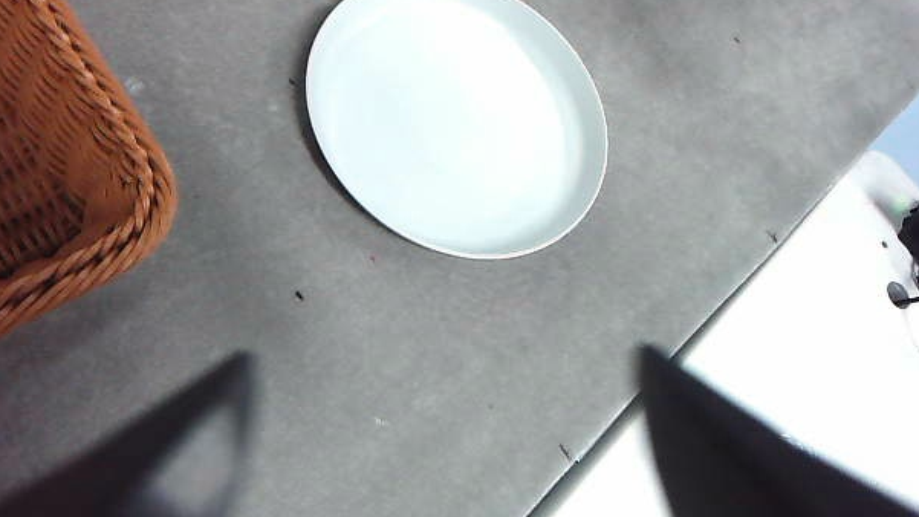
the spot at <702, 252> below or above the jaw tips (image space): above
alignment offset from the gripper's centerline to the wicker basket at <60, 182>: left: 17.6 cm, down: 3.2 cm
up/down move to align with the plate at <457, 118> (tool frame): down: 2.9 cm
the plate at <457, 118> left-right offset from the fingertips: right: 0.5 cm
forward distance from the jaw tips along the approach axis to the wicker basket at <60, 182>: 19.3 cm
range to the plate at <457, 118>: 41.7 cm
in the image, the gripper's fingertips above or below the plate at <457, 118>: below
